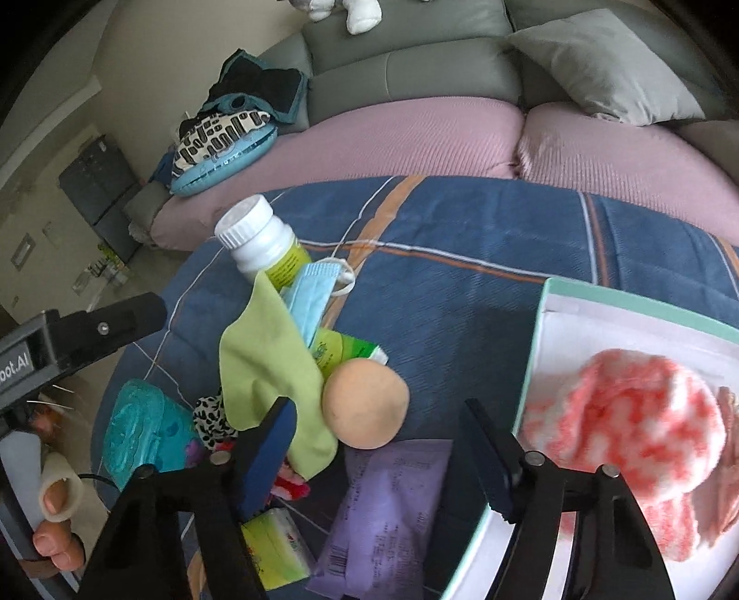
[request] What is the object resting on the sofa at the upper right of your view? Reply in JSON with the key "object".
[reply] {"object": "grey pillow"}
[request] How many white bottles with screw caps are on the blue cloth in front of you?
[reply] One bottle
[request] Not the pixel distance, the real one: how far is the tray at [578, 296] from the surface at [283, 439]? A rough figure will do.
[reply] About 17 cm
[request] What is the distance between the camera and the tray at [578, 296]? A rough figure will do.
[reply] About 14 cm
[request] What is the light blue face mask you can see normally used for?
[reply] It is worn over the nose and mouth to help block germs and dust.
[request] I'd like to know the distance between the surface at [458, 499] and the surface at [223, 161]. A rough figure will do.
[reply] About 98 cm
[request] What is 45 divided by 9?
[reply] 45 divided by 9 is 5.
